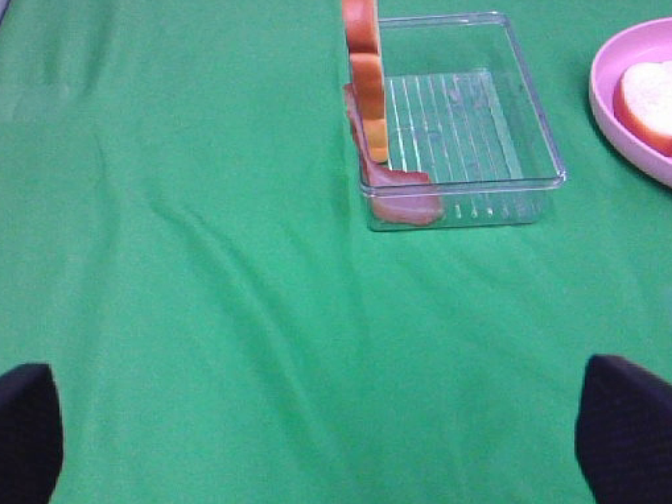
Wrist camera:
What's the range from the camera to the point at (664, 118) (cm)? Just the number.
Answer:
48.7
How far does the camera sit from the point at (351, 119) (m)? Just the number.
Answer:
0.467
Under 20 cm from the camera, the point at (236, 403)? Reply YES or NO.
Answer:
NO
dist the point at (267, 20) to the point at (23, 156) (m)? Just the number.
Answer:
0.256
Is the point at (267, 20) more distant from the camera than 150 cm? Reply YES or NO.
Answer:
NO
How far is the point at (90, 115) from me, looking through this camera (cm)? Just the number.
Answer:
53.6
